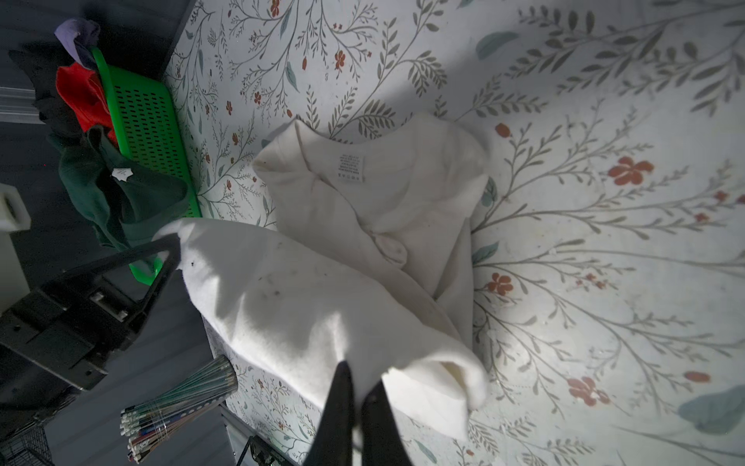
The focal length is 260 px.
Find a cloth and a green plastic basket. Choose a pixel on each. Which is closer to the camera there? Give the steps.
Cloth: pixel (76, 33), depth ≈ 35.0 cm
Green plastic basket: pixel (138, 98), depth ≈ 42.6 cm
Comparison: 35.0 < 42.6
Answer: cloth
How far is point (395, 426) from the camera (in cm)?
6.6
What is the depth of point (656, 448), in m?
0.147
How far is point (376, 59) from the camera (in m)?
0.206
